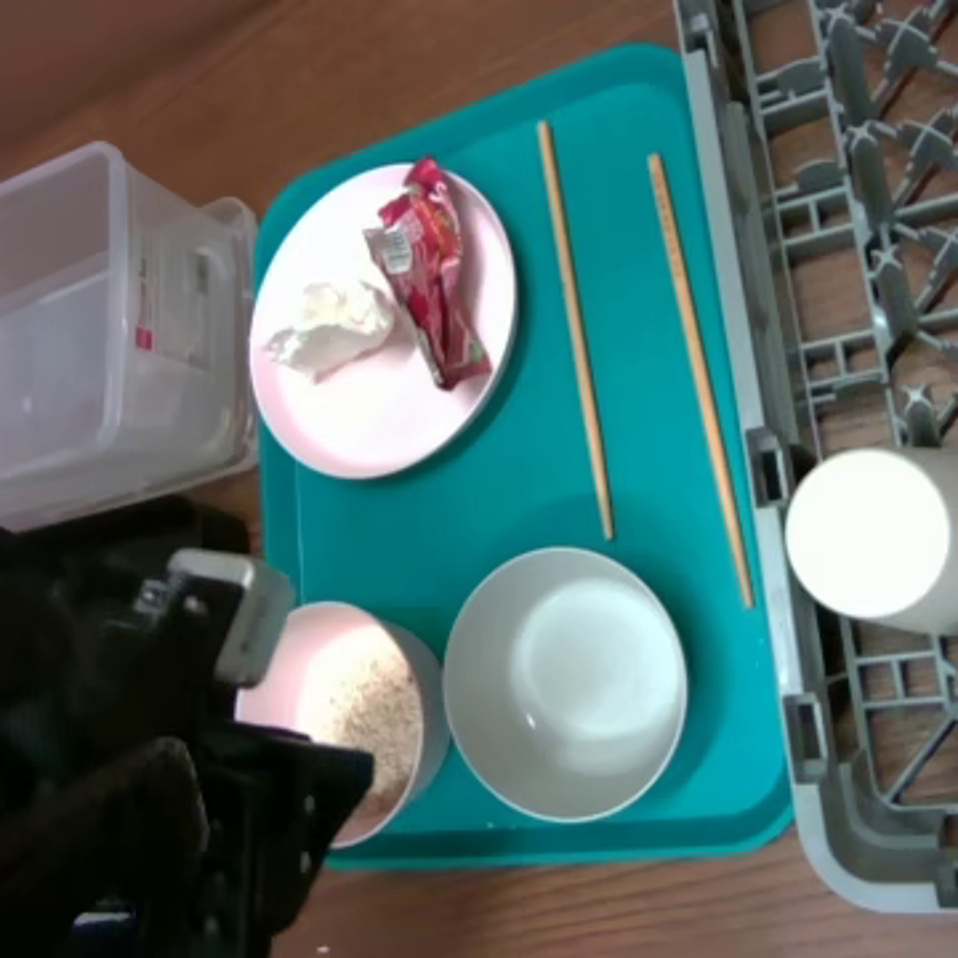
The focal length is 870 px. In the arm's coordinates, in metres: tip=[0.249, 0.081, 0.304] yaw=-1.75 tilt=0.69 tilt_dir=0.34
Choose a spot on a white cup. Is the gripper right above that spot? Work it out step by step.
White cup: at (911, 533)
Spot straight below the gripper: (864, 659)
Error right in the picture ≈ 0.026 m
Error up in the picture ≈ 0.044 m
Picture right, in the arm's axes = (cos(yaw), sin(yaw)) = (cos(-1.75), sin(-1.75)) = (-0.178, -0.984)
Picture up, in the arm's axes = (-sin(yaw), cos(yaw)) = (0.984, -0.178)
Move = error right × picture right + error up × picture up = 0.026 × (-0.178, -0.984) + 0.044 × (0.984, -0.178) = (0.039, -0.033) m
Goal = tip + move = (0.249, 0.081) + (0.039, -0.033) = (0.288, 0.048) m
Distance to move = √(0.039² + (-0.033)²) = 0.051 m
Lined up (within 0.02 m)? 0.051 ≥ 0.02, so no
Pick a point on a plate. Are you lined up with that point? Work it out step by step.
Plate: at (360, 424)
Spot straight below the gripper: (864, 659)
Error right in the picture ≈ -0.280 m
Error up in the picture ≈ 0.125 m
Picture right, in the arm's axes = (cos(yaw), sin(yaw)) = (cos(-1.75), sin(-1.75)) = (-0.178, -0.984)
Picture up, in the arm's axes = (-sin(yaw), cos(yaw)) = (0.984, -0.178)
Move = error right × picture right + error up × picture up = -0.280 × (-0.178, -0.984) + 0.125 × (0.984, -0.178) = (0.173, 0.253) m
Goal = tip + move = (0.249, 0.081) + (0.173, 0.253) = (0.422, 0.334) m
Distance to move = √(0.173² + 0.253²) = 0.306 m
Lined up (within 0.02 m)? 0.306 ≥ 0.02, so no
